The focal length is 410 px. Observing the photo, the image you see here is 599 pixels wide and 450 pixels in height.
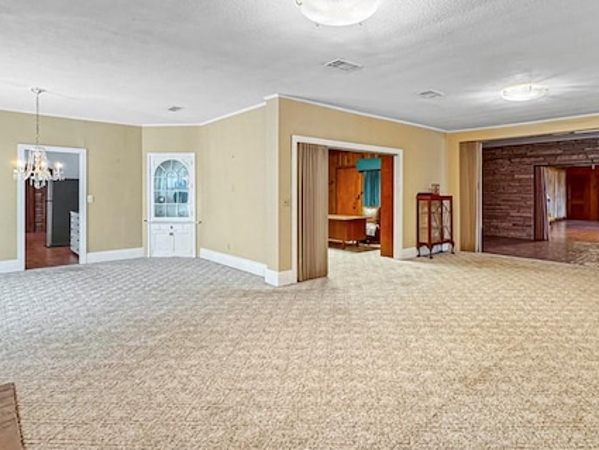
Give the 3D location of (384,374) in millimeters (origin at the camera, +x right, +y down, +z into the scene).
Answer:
(643, 1103, 3135)

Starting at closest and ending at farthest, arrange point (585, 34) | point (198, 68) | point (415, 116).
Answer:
point (585, 34) → point (198, 68) → point (415, 116)

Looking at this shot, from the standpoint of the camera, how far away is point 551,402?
2639mm

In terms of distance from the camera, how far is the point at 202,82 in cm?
511

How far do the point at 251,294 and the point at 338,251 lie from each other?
149 inches

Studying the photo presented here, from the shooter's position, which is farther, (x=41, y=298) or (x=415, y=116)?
(x=415, y=116)

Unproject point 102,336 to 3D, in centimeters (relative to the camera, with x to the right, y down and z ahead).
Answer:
(-182, 102, 415)

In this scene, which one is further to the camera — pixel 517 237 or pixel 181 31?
pixel 517 237

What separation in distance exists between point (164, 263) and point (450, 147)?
6.32 metres

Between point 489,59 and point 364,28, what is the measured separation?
153 centimetres

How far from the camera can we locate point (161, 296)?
5533 millimetres

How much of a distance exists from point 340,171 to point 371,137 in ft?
11.1

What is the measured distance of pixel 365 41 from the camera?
349 cm

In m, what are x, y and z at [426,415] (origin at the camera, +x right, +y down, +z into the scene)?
(0.79, 1.16, 2.58)

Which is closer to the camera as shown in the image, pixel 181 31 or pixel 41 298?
pixel 181 31

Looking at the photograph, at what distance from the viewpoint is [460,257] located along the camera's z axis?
8.09 metres

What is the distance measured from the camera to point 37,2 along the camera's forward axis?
2.93 m

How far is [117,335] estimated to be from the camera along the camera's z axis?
13.7ft

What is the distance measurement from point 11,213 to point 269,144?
15.4 ft

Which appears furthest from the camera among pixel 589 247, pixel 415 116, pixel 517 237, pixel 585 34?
pixel 517 237

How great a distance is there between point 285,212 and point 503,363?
3415mm

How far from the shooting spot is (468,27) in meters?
3.09

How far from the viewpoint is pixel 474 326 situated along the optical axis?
408 centimetres
